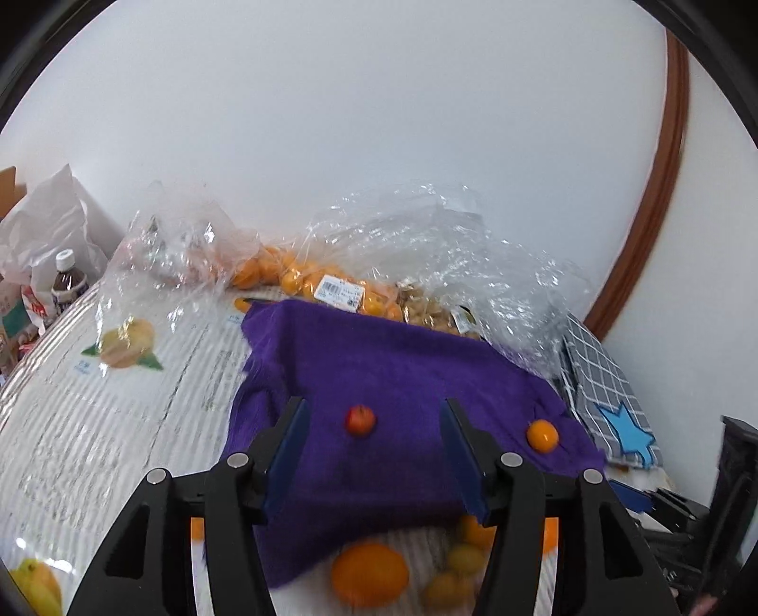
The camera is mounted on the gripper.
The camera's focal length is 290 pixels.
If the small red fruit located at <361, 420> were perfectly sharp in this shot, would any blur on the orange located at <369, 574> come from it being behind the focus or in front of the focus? In front of the focus.
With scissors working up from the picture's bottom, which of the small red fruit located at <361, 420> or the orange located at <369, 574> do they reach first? The orange.
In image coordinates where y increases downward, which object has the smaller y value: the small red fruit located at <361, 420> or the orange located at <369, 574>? The small red fruit.
